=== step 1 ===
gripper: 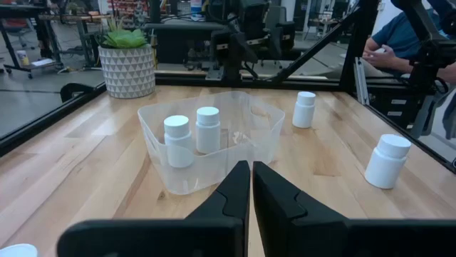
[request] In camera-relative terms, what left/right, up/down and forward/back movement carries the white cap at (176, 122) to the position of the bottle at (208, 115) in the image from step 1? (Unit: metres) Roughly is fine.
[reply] Right 0.04 m, then up 0.01 m, then forward 0.04 m.
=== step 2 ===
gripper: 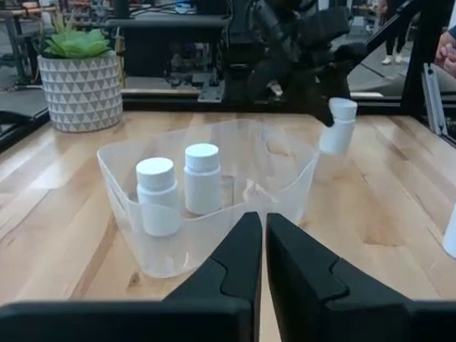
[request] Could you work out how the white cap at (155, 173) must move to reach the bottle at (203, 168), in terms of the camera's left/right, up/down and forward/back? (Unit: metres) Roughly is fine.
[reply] Right 0.04 m, then up 0.00 m, then forward 0.05 m.
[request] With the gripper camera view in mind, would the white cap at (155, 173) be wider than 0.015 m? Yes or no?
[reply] Yes.
